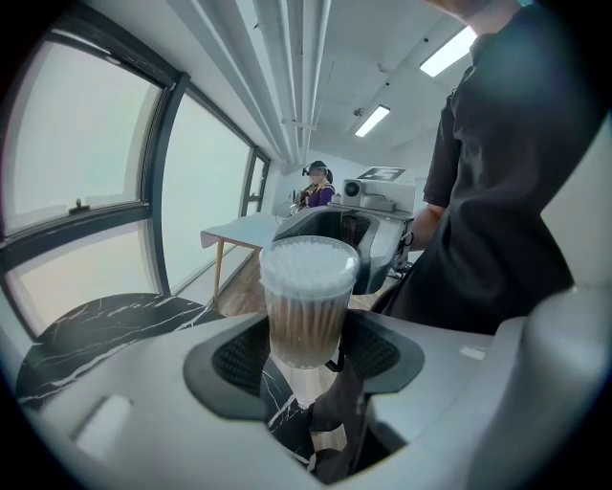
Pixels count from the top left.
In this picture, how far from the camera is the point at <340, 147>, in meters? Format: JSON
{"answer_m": 3.548}
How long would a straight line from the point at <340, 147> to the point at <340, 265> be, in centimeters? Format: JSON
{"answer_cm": 445.8}
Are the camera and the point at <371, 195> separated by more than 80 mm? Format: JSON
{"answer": true}
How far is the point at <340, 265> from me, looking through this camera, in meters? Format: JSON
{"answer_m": 0.087}
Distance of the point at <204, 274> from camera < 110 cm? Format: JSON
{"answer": false}
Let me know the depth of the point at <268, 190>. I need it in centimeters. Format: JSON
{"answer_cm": 316.9}
